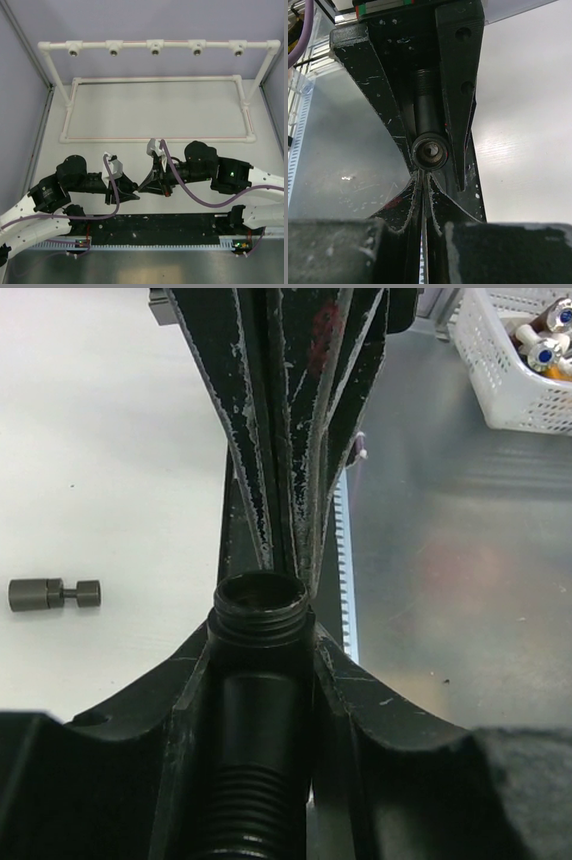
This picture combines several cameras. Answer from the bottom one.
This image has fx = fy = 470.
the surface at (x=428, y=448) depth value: 0.596 metres.
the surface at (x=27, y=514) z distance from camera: 0.433 metres.
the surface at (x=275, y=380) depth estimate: 0.090 metres.
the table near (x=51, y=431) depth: 0.485 metres.
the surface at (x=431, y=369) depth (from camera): 0.677 metres.
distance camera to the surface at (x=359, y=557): 0.493 metres.
